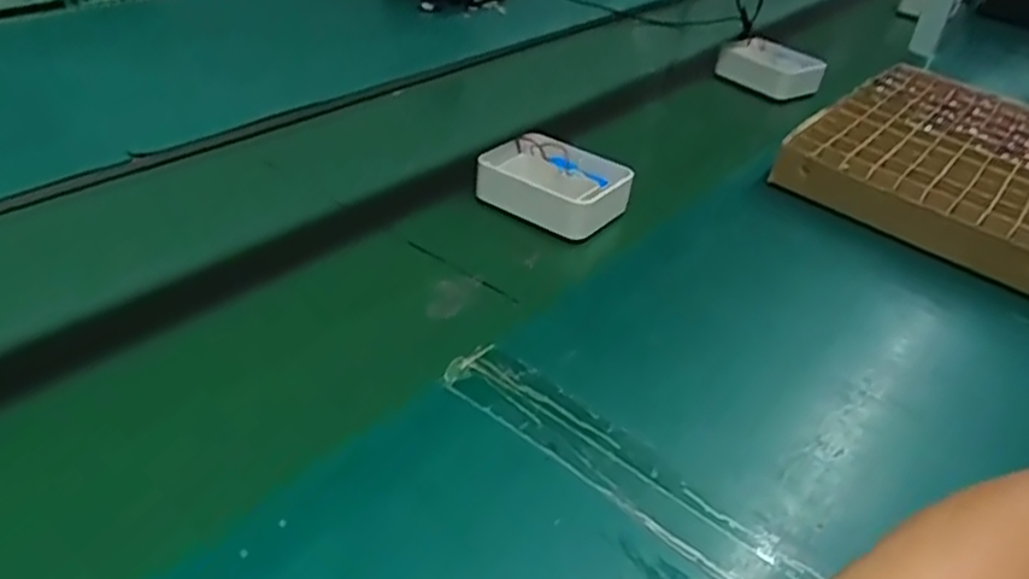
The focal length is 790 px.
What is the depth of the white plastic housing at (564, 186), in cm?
76.6
